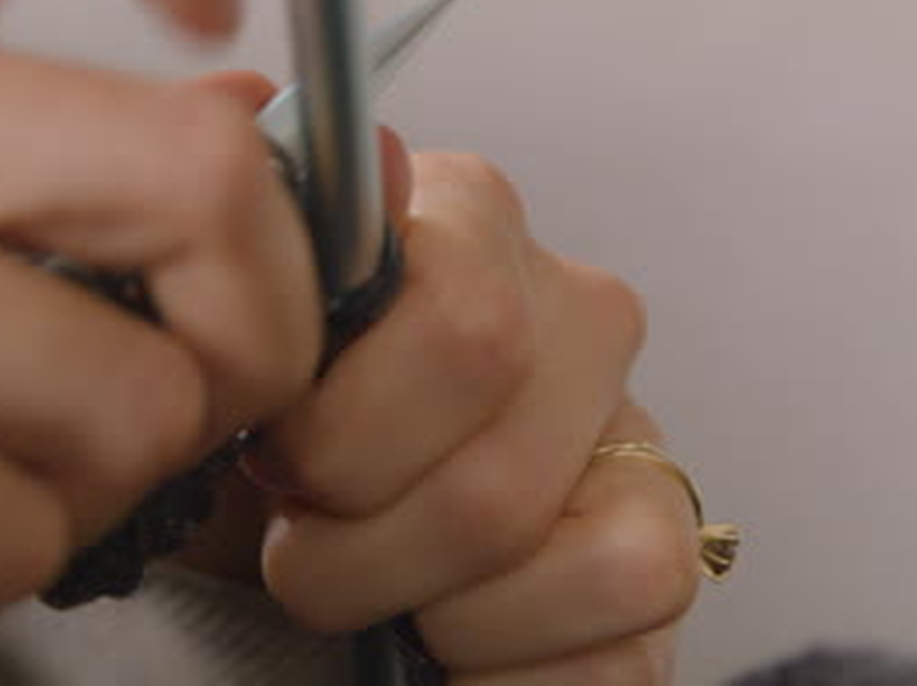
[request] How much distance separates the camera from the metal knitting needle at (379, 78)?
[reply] 259 millimetres
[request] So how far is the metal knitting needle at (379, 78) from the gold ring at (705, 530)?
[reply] 86 millimetres
